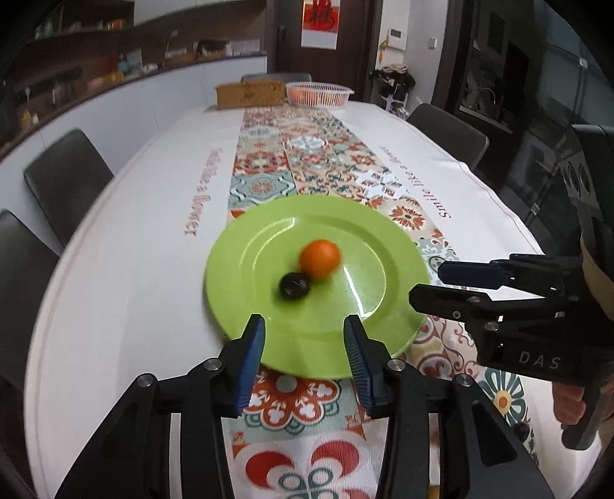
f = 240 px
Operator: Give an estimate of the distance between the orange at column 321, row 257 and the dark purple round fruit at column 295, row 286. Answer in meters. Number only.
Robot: 0.035
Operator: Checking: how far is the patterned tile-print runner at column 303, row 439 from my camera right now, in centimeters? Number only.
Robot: 13.5
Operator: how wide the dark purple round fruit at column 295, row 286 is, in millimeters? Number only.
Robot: 26
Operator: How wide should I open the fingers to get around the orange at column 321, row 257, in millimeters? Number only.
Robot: 37
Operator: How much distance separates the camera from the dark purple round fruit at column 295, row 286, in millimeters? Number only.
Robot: 192
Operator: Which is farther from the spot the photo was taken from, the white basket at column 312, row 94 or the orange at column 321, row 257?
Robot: white basket
